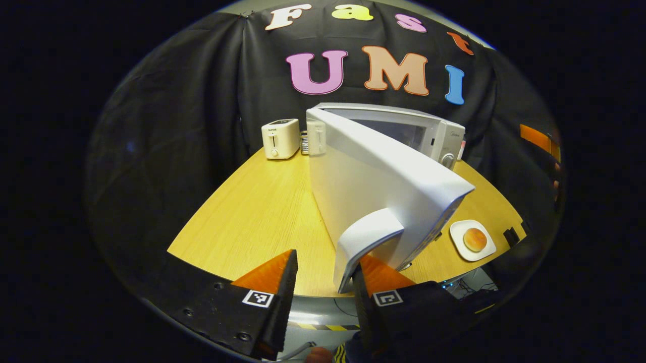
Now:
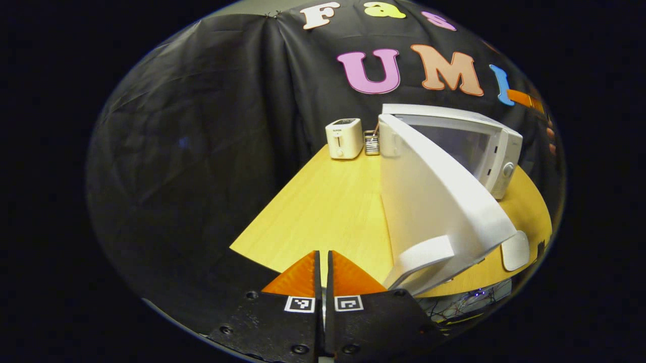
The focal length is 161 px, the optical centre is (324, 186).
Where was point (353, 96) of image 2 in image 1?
[295, 97]
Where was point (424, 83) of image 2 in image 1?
[366, 84]
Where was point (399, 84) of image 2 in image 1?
[341, 85]
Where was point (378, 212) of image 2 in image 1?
[309, 208]
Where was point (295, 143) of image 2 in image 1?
[234, 144]
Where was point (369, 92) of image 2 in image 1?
[311, 92]
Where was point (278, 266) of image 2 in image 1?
[211, 266]
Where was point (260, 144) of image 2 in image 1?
[198, 145]
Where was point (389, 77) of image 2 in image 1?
[333, 78]
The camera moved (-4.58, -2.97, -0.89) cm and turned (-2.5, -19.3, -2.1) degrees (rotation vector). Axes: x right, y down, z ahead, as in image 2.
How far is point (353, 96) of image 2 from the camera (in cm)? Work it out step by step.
In image 1: (295, 97)
Lens distortion: too large to triangulate
Estimated depth ≈ 67.1 cm
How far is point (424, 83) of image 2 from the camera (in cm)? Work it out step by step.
In image 1: (366, 84)
Lens distortion: too large to triangulate
Estimated depth ≈ 47.7 cm
